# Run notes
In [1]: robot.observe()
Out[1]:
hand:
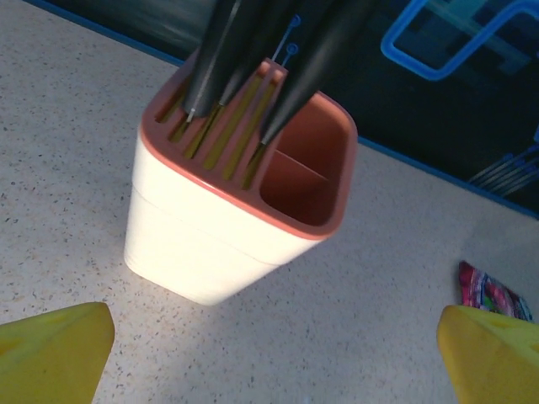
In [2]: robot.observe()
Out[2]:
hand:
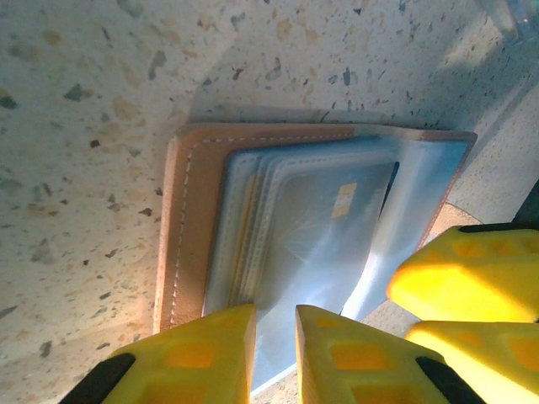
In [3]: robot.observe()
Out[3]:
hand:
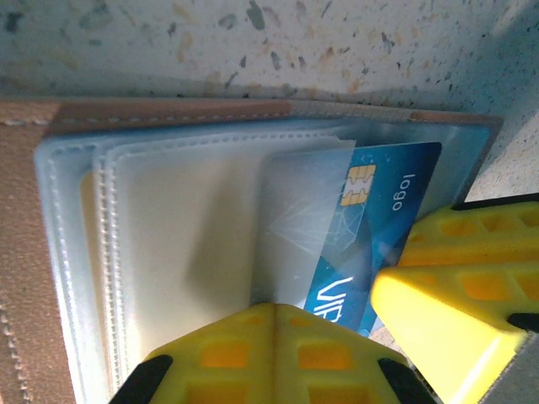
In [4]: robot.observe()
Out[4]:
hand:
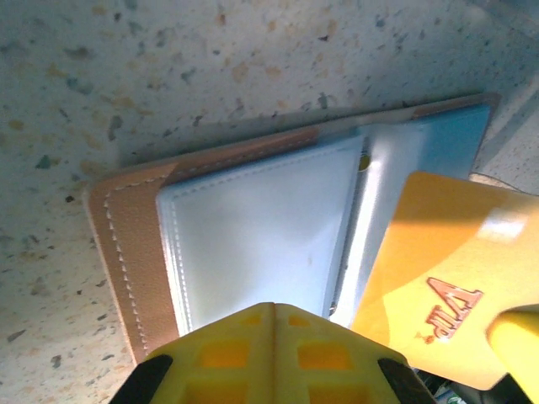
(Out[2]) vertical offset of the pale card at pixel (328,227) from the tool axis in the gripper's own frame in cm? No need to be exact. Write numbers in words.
two centimetres up
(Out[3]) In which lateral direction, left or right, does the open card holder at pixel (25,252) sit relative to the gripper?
left
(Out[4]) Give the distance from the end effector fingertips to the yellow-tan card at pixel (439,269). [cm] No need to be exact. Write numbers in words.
five centimetres
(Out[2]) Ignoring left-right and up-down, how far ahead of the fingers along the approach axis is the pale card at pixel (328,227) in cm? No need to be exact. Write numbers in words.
two centimetres
